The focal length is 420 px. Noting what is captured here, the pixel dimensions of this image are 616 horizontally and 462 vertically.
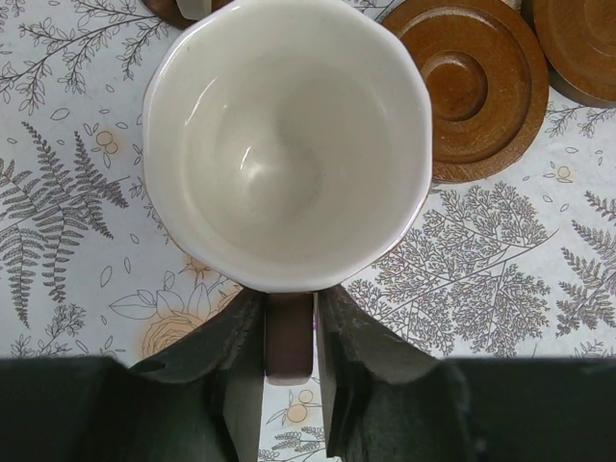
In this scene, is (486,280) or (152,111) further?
(486,280)

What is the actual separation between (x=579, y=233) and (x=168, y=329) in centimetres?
25.1

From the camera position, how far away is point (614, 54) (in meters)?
0.247

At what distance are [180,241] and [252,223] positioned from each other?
35 mm

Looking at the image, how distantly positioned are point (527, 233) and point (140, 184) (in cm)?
22.9

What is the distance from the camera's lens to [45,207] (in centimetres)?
22.3

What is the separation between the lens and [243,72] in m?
0.122

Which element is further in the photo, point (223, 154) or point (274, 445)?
point (274, 445)

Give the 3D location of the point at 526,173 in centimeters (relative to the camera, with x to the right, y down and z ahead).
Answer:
(13.1, -3.4, 25.0)

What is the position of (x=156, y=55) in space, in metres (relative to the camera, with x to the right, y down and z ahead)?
(-0.084, -0.098, 0.228)

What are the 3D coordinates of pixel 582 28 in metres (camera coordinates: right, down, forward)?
(0.161, -0.119, 0.245)

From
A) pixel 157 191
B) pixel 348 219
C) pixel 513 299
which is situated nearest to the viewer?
pixel 157 191

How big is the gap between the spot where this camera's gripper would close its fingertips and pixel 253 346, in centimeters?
4.7

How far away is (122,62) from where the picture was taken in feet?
0.742

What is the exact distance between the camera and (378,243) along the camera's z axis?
113 millimetres

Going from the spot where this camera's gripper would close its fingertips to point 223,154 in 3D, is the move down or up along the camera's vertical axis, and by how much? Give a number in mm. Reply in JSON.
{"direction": "up", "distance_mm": 44}

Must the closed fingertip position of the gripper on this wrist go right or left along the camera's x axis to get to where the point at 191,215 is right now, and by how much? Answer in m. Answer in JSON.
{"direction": "left", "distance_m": 0.026}

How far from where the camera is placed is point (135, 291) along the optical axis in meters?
0.228

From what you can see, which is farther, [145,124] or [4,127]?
[4,127]

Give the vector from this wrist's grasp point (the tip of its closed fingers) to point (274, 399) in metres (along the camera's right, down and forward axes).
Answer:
(-0.014, 0.077, 0.087)

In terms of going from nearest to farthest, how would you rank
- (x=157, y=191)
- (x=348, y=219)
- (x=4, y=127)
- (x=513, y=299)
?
(x=157, y=191) < (x=348, y=219) < (x=4, y=127) < (x=513, y=299)

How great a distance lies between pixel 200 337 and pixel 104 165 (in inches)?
6.91

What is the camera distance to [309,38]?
118mm

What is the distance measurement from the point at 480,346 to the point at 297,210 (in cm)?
17.0

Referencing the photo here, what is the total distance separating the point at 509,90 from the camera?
239mm

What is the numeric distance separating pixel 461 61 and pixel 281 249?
0.593 ft

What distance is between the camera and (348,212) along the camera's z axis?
0.420 feet
